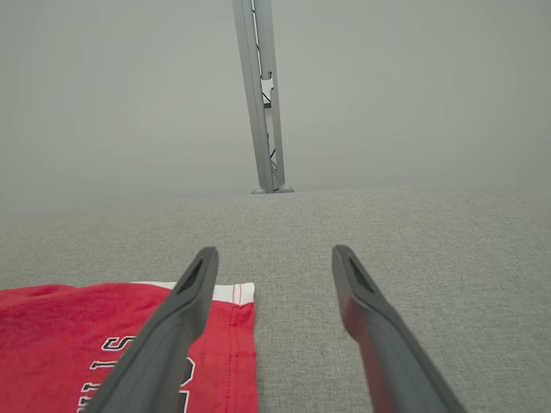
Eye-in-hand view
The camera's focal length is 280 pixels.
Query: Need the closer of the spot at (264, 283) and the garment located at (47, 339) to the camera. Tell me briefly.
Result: It looks like the garment located at (47, 339) is nearer.
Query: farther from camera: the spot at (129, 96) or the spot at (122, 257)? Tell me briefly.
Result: The spot at (129, 96) is more distant.
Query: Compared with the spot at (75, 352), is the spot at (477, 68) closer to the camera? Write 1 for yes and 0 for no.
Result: 0
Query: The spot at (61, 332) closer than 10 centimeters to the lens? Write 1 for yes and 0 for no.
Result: 0
